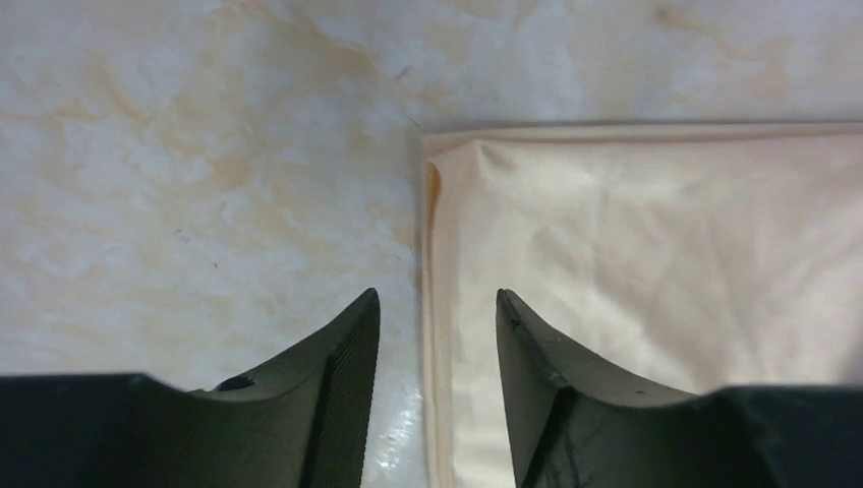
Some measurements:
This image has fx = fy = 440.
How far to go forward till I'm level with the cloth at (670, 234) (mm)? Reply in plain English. Still 56 millimeters.
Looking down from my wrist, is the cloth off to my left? no
